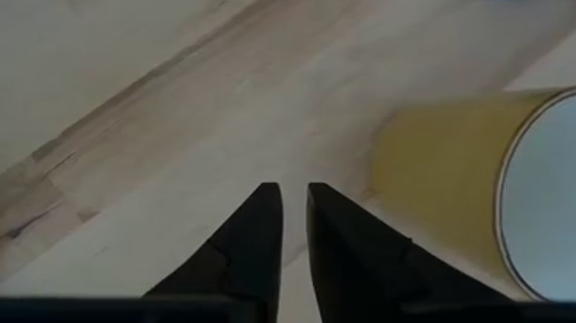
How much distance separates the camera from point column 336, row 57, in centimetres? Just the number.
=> 28.4
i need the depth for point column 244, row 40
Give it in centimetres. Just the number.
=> 26.4
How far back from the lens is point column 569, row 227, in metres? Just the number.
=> 0.203
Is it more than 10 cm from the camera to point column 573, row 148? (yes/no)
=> Yes
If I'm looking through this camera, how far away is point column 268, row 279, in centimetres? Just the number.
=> 6.7
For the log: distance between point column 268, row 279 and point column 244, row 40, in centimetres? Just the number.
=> 21.6
